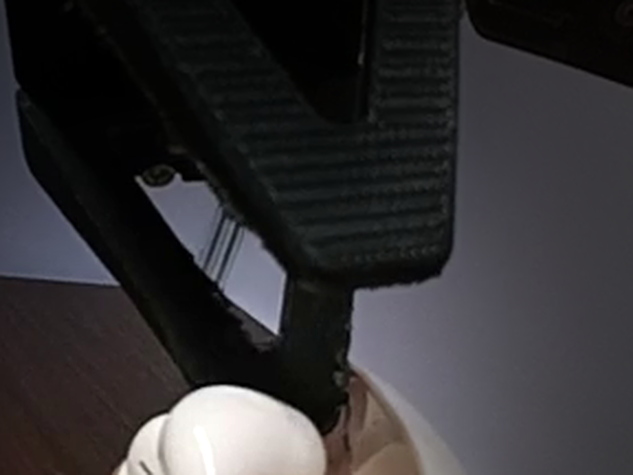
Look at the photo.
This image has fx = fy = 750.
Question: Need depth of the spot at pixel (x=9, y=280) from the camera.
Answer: about 26.6 inches

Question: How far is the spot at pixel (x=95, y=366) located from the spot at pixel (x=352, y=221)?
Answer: about 21.8 inches

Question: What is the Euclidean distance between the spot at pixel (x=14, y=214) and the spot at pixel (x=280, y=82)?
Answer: about 28.3 inches

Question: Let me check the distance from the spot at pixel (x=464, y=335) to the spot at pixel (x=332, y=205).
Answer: about 26.3 inches

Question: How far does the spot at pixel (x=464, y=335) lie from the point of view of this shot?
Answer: about 27.9 inches

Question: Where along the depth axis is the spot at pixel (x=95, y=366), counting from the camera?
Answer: about 22.7 inches

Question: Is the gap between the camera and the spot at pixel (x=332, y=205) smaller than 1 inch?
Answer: no

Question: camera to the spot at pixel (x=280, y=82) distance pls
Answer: about 2.6 inches

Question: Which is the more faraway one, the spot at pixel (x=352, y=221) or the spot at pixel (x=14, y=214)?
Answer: the spot at pixel (x=14, y=214)

